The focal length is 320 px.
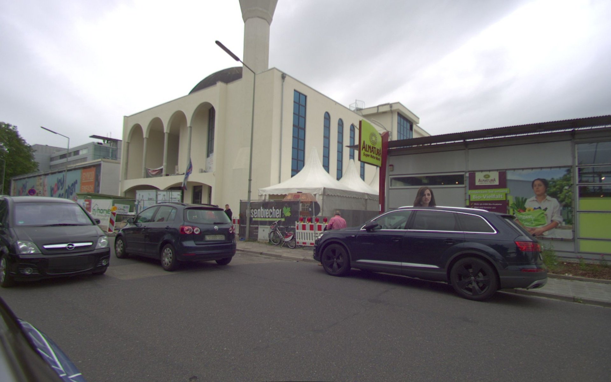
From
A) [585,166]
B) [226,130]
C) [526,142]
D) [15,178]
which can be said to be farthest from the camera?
[15,178]

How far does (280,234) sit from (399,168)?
23.5ft

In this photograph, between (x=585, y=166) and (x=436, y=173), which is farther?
(x=436, y=173)

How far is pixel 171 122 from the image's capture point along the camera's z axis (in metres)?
31.6

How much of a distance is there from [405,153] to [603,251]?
836 cm

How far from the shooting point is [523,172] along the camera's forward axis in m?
13.1

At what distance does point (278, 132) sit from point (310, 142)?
13.1ft

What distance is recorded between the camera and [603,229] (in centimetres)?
1158

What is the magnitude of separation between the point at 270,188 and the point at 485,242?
608 inches

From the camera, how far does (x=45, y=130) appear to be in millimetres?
31479

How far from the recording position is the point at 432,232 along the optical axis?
628cm

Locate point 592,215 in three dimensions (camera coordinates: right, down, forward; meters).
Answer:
(10.83, 0.90, 11.78)

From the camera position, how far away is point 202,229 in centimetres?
695

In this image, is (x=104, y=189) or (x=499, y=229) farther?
(x=104, y=189)

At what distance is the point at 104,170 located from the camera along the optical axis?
4024 cm

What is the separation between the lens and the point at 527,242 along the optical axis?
553 centimetres

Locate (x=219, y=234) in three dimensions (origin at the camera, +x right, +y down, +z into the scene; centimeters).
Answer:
(-185, 99, 721)

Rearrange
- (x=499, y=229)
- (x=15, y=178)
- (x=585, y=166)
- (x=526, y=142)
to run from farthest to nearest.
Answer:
1. (x=15, y=178)
2. (x=526, y=142)
3. (x=585, y=166)
4. (x=499, y=229)

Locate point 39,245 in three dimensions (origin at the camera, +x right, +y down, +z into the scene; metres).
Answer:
(-4.85, 1.00, 5.88)

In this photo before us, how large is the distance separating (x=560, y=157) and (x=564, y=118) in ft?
6.56

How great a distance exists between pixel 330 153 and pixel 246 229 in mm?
22249

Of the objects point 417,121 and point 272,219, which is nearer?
point 272,219

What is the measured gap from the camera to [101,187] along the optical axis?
39952 mm
